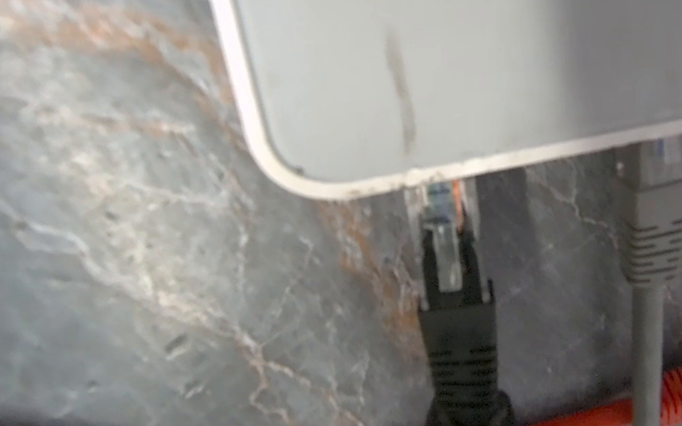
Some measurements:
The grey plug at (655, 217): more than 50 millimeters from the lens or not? Yes.
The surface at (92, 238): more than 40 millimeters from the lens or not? Yes.
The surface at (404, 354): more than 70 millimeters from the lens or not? Yes.
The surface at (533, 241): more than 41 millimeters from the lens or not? Yes.
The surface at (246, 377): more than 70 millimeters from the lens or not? Yes.
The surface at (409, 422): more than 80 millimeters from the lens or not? Yes.
